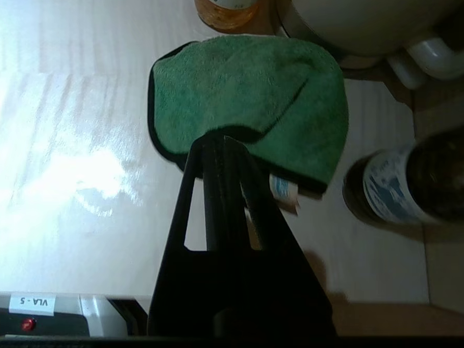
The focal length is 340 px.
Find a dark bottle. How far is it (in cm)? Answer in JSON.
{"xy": [433, 181], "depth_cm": 20.5}
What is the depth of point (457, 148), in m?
0.19
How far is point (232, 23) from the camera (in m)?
0.32
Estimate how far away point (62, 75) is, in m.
0.32
